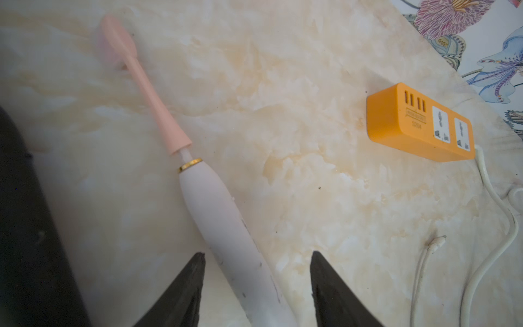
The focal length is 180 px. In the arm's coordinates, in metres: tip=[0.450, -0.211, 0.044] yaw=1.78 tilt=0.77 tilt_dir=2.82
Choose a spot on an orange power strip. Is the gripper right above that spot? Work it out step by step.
Orange power strip: at (411, 124)
Going straight down, the gripper lands at: (255, 260)
Offset right in the picture ~ 0.159 m
Offset up in the picture ~ 0.094 m
Picture right, in the arm's axes = (cos(yaw), sin(yaw)) = (cos(1.78), sin(1.78)) = (-0.208, 0.978)
Picture up, in the arm's axes = (-sin(yaw), cos(yaw)) = (-0.978, -0.208)
Move = offset right * picture right + offset up * picture up = 0.159 * (-0.208, 0.978) + 0.094 * (-0.978, -0.208) = (-0.125, 0.136) m
New position = tip + move = (0.450, -0.211) + (-0.125, 0.136) = (0.325, -0.075) m
Distance to move = sqrt((-0.125)**2 + 0.136**2) = 0.185 m
Lined up (within 0.02 m)? 0.185 >= 0.02, so no
